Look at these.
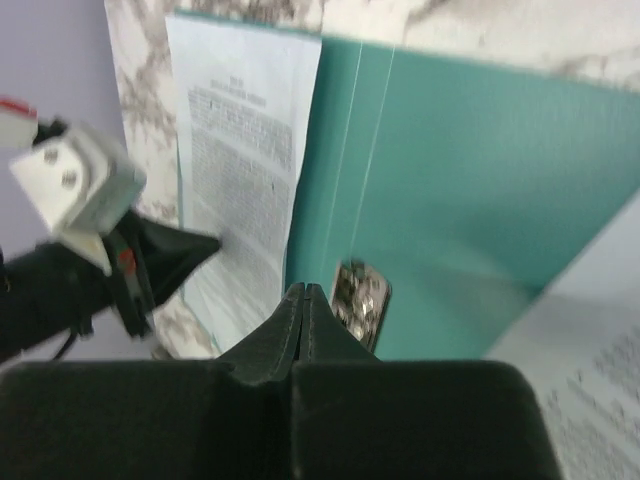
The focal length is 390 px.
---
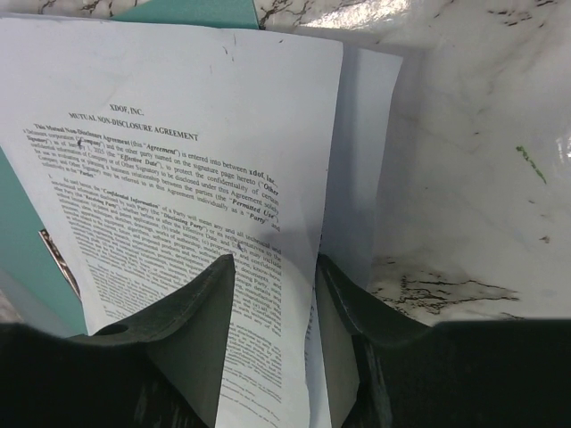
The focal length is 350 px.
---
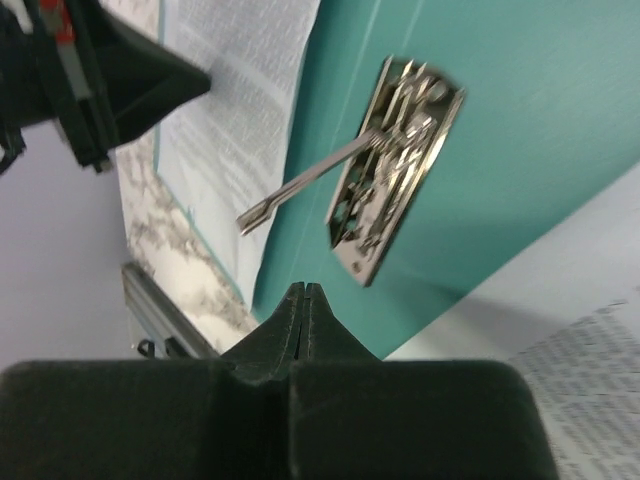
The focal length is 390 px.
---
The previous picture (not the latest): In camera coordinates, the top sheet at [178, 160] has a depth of 0.156 m.
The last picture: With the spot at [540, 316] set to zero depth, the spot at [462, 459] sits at -0.101 m.
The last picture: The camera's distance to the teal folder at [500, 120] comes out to 0.128 m.
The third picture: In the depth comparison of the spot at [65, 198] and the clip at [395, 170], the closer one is the clip at [395, 170].
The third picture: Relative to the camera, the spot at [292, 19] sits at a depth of 0.196 m.
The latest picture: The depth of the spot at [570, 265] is 0.120 m.
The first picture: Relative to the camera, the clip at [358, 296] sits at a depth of 0.223 m.
